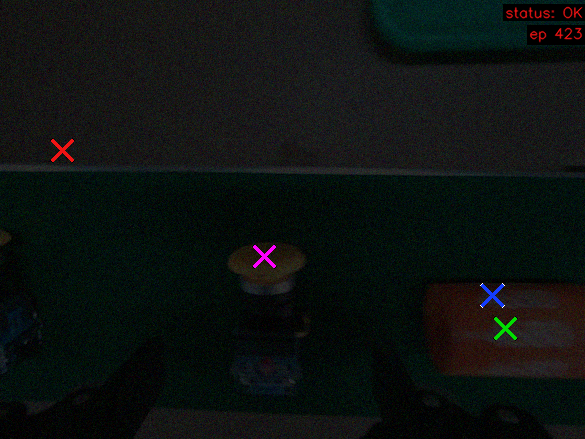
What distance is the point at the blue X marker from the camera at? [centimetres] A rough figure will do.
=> 17
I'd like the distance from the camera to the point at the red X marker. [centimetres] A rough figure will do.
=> 26
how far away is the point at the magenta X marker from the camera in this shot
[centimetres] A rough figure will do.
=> 18
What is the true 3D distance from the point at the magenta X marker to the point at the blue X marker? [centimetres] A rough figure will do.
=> 12
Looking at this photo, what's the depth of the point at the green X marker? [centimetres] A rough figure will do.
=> 16
